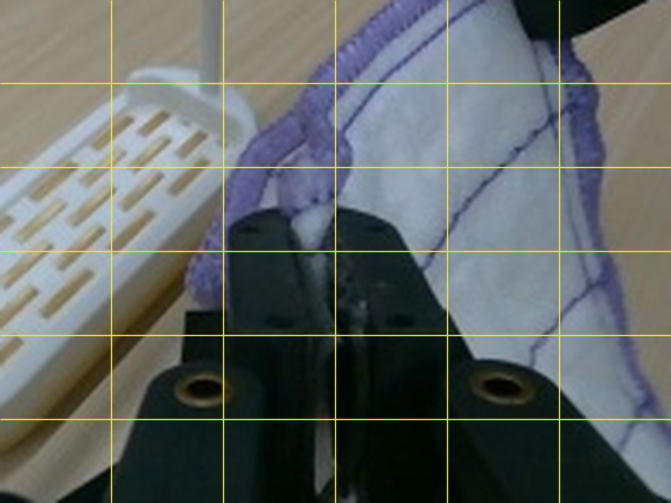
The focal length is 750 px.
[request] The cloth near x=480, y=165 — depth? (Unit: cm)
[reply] 15.3
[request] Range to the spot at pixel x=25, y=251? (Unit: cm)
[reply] 23.2
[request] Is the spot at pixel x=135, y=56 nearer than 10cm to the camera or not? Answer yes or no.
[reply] No
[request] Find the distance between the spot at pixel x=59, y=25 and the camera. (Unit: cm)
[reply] 32.1
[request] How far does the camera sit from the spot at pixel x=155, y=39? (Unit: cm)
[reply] 32.5
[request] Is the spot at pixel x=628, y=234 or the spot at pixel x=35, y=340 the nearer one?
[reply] spot at pixel x=35, y=340
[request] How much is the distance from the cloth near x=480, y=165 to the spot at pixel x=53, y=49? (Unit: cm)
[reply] 23.1
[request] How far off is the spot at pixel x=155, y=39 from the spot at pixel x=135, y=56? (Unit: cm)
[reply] 1.5
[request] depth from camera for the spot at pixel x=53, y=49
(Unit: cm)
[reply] 31.1
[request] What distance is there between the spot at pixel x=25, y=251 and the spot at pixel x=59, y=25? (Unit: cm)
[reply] 13.9
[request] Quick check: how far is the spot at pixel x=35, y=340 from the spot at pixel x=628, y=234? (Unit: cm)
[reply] 21.7
